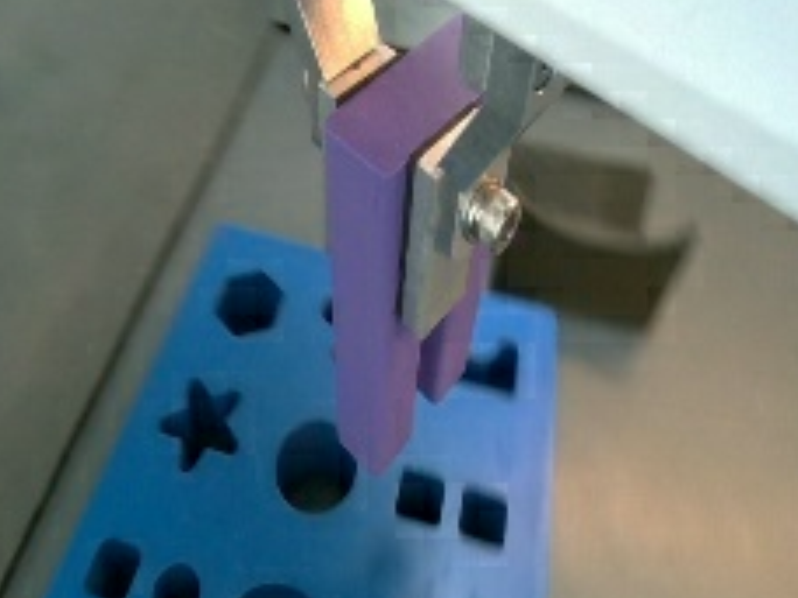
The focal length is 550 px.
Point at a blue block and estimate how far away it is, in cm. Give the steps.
Location: (229, 512)
Edge pixels: (107, 474), (544, 588)
Apparent size = sqrt((544 - 107)^2 + (588 - 474)^2) = 452 px
Physical size ≈ 22.3 cm
Distance from the camera = focal length * physical size / apparent size = 550 * 22.3 / 452 = 27.1 cm
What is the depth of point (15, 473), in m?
0.31
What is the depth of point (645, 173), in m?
0.43
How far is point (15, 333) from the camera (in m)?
0.32
